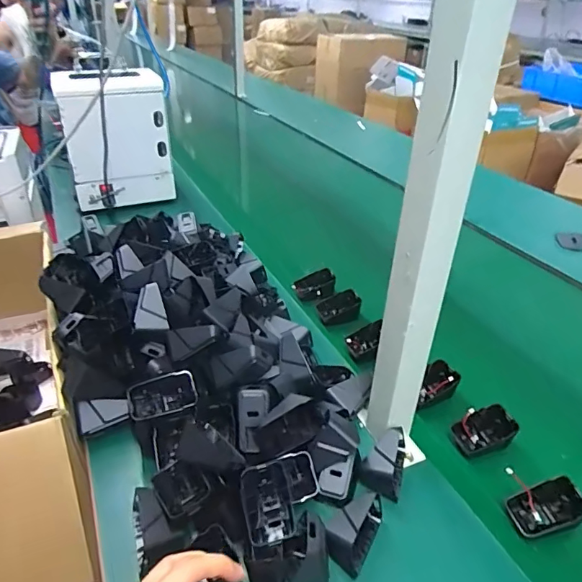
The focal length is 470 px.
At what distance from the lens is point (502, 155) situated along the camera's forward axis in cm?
235.5

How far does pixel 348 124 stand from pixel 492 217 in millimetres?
955

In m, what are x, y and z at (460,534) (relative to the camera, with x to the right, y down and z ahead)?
(0.166, 0.237, 0.462)

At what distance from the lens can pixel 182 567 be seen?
1.165 feet

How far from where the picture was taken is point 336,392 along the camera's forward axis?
58.8 cm

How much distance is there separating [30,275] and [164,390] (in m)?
0.488

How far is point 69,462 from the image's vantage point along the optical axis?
1.653 feet

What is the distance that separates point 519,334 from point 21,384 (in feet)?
2.776

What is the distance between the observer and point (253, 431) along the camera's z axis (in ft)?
1.713

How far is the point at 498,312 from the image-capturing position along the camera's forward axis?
2.788 feet

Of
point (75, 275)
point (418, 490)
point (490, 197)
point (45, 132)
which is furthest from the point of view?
point (45, 132)

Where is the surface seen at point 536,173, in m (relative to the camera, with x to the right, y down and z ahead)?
(1.236, -0.592, 2.382)

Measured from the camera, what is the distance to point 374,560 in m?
0.458

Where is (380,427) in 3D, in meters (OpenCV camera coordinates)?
(0.103, 0.157, 0.545)

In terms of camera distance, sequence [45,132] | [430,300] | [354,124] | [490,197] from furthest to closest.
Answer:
[354,124] → [45,132] → [490,197] → [430,300]

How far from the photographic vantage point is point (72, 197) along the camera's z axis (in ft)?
3.645

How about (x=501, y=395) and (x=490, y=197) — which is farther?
(x=490, y=197)

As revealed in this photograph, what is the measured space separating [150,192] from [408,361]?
0.802 meters

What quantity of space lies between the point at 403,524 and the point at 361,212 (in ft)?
7.954

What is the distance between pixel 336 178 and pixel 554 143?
3.575ft

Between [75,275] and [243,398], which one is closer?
[243,398]

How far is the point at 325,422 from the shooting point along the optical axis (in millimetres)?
509
